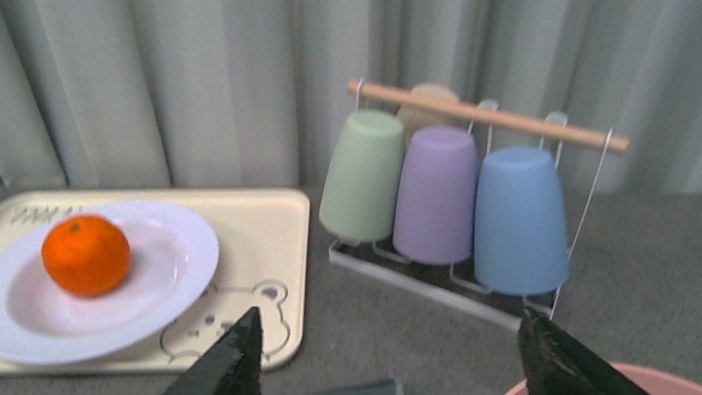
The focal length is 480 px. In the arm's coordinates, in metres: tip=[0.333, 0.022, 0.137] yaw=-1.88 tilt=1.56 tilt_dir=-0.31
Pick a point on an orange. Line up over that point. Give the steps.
Orange: pixel (85, 249)
Where the gripper would land: below the image
Offset right in the image ≈ -0.253 m
Offset up in the image ≈ 0.283 m
Image right, in the arm's axes = (cos(yaw), sin(yaw)) = (cos(-1.88), sin(-1.88)) = (-0.304, -0.953)
Image up, in the arm's axes = (-sin(yaw), cos(yaw)) = (0.953, -0.304)
Move = offset right × image right + offset up × image up = -0.253 × (-0.304, -0.953) + 0.283 × (0.953, -0.304) = (0.347, 0.155) m
Goal = tip + move = (0.333, 0.022) + (0.347, 0.155) = (0.680, 0.177) m
Distance to move = √(0.347² + 0.155²) = 0.380 m
Lined up before the move (within 0.02 m)? 0.380 ≥ 0.02, so no
